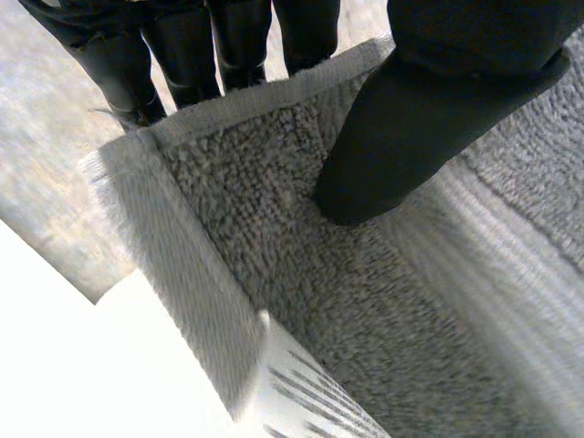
Of the point at (x=2, y=303) and the point at (x=26, y=109), the one sitting further away is the point at (x=26, y=109).
Of the point at (x=29, y=200) and the point at (x=51, y=350), the one sitting further away is the point at (x=29, y=200).
The photo places the point at (x=37, y=68) at a depth of 54.1 centimetres.
